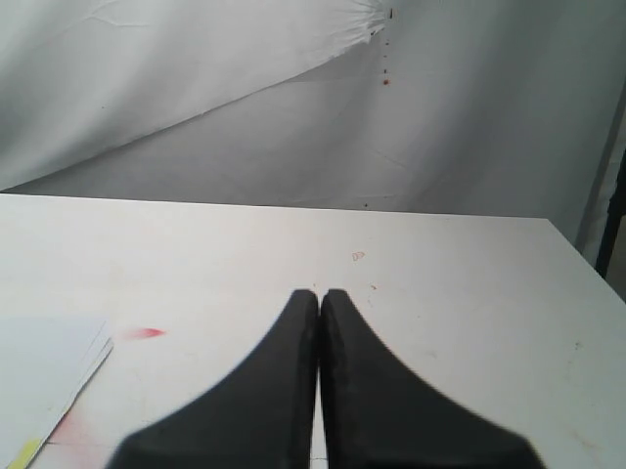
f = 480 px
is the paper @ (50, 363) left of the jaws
Yes
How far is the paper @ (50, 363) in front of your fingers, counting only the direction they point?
About 22 centimeters
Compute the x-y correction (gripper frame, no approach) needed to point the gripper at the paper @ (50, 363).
Left 21 centimeters / down 17 centimeters
